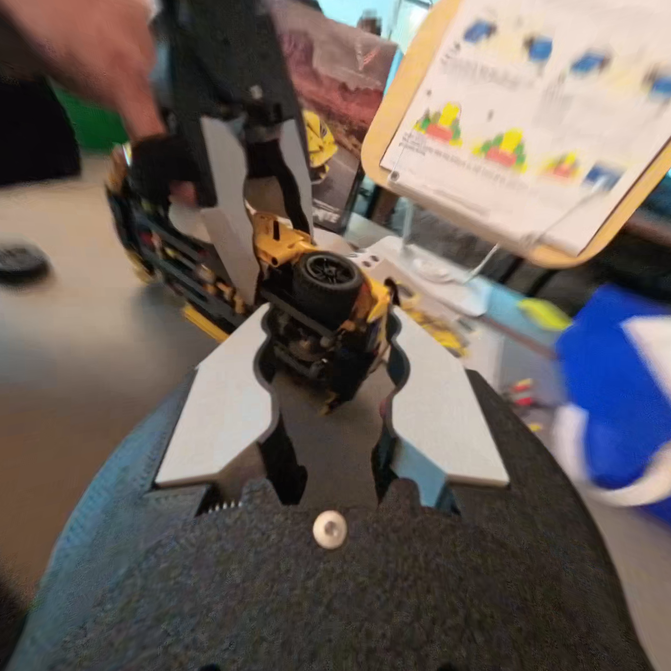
### Estimate how far from the lens the spot at pixel x=242, y=56 is.
14.8cm

### Are the camera and the spot at pixel x=351, y=85 separated by more than 90cm? Yes or no?
no

### Compute the norm of the vector from the spot at pixel x=482, y=80 to the spot at pixel x=89, y=154.
60.6cm

### Can you estimate how far the spot at pixel x=614, y=533 is from the spot at pixel x=351, y=85?
59.2cm

### Is the spot at pixel x=89, y=154 less than 100cm out from the lens? Yes or no?
yes

### camera to the spot at pixel x=14, y=501 distance pls
15.0cm

